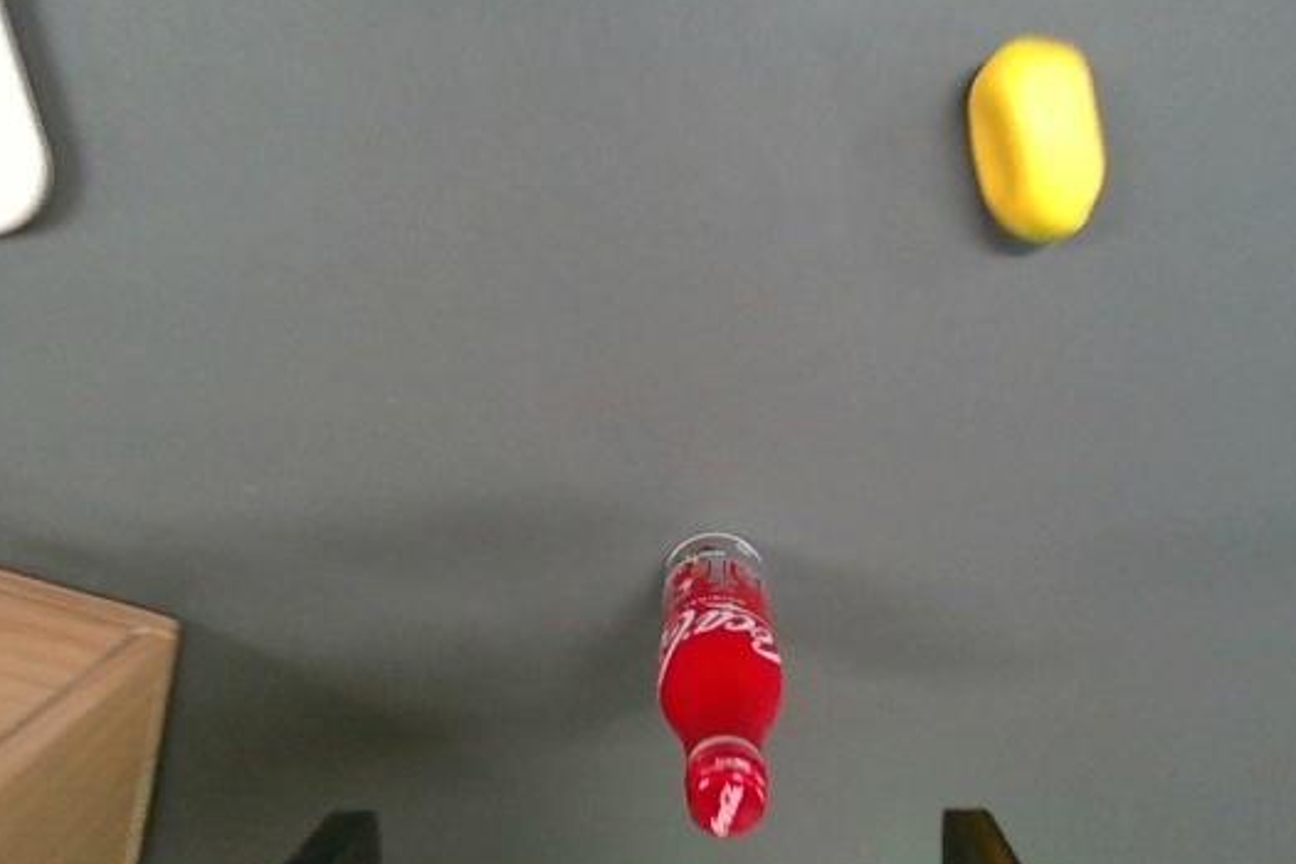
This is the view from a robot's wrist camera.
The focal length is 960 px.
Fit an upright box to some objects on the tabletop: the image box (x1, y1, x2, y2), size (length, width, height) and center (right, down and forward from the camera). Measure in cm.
1. red soda bottle: [657, 533, 783, 837], [4.4, 3.9, 18.7], [2.6, 8.5, 38.7] cm
2. yellow object: [968, 37, 1106, 244], [8.1, 4.7, 3.7], [16.5, -12.5, 41.0] cm

